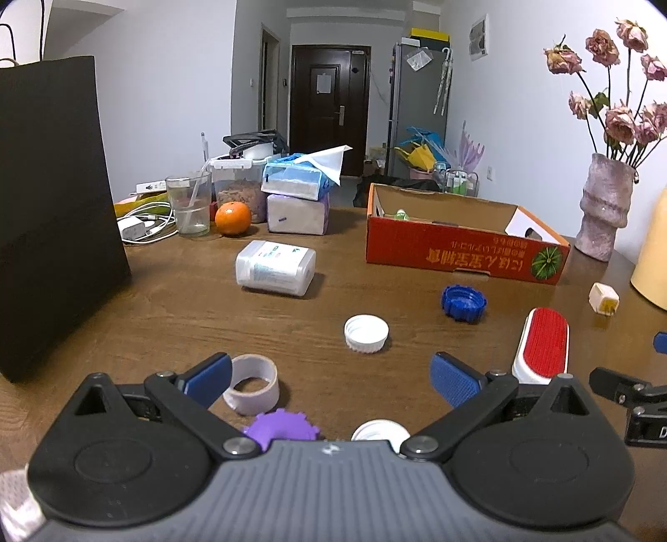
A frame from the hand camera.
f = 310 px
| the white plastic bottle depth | 34.7 centimeters. |
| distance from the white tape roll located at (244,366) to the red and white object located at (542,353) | 26.9 centimeters. |
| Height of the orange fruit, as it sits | 4.9 centimeters. |
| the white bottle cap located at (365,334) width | 4.1 centimeters. |
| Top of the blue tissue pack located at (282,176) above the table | 11.8 centimeters. |
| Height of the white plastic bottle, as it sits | 4.4 centimeters. |
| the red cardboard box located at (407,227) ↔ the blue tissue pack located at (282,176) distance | 22.6 centimeters. |
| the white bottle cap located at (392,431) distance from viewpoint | 19.1 centimeters. |
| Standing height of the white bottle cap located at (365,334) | 1.7 centimeters. |
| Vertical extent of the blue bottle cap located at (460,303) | 2.1 centimeters. |
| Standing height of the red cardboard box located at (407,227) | 7.1 centimeters. |
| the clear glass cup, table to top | 9.9 centimeters. |
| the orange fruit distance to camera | 50.1 centimeters. |
